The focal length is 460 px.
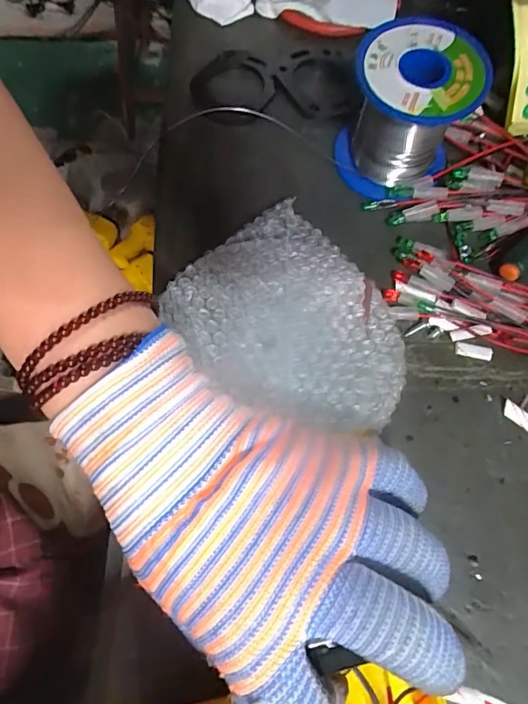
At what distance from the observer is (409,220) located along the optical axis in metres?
0.267

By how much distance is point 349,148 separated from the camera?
27.9 cm

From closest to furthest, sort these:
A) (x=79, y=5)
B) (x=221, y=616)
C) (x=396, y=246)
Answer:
(x=221, y=616)
(x=396, y=246)
(x=79, y=5)

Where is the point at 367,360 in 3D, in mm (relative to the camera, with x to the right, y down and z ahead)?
(49, 4, 218)

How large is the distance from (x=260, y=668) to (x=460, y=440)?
0.146 m

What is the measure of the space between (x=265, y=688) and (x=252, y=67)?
1.101ft

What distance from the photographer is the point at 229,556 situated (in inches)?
5.71

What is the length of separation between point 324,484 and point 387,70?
0.201 m

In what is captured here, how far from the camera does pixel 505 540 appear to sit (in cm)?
21.6

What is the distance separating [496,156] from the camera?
286mm

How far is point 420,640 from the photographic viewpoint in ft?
0.437

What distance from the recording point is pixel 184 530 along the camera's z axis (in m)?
0.148

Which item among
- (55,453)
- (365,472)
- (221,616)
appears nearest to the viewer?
(221,616)

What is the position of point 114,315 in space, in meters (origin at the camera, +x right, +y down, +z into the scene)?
(-0.055, -0.013, 0.169)

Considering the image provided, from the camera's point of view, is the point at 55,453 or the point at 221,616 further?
the point at 55,453

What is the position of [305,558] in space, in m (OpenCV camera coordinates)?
(0.013, 0.064, 0.144)

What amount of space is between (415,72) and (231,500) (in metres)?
0.221

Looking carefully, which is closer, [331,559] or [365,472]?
[331,559]

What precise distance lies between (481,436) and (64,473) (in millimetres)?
276

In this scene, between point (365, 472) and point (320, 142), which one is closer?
point (365, 472)

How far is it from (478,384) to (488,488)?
0.168ft

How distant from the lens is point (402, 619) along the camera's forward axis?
0.441 feet

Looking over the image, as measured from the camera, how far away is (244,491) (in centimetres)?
15.1
